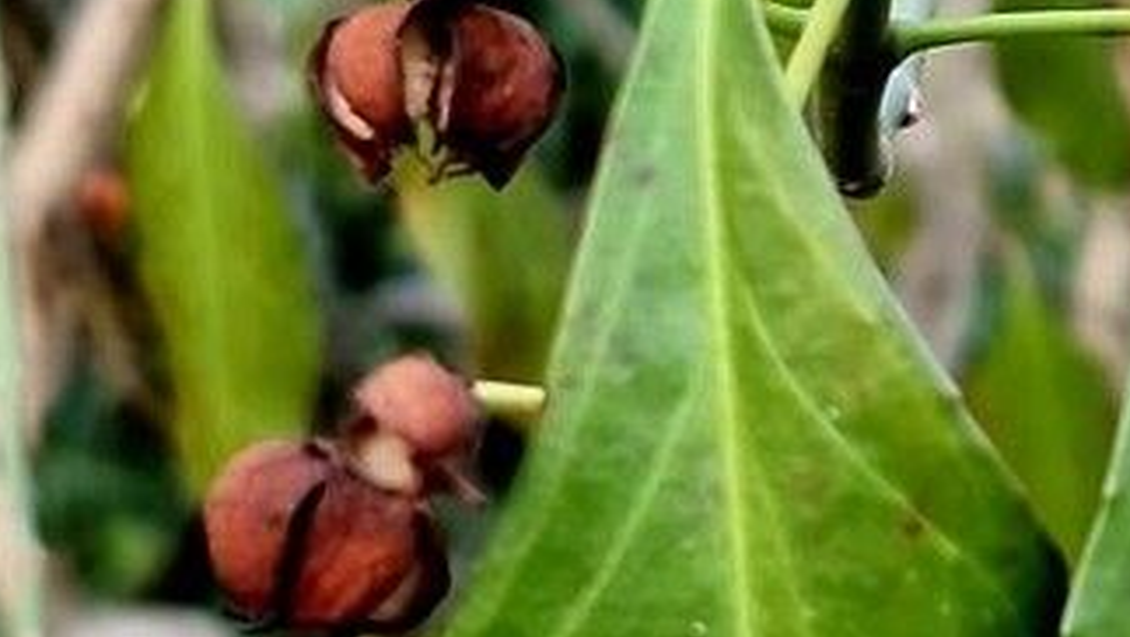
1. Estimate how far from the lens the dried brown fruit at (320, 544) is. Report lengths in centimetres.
From the lens, the dried brown fruit at (320, 544) is about 19.5 centimetres away.
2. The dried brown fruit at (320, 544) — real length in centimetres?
Physically, the dried brown fruit at (320, 544) is about 1.0 centimetres in length.
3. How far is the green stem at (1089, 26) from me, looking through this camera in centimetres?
The green stem at (1089, 26) appears at a camera distance of 19.8 centimetres.
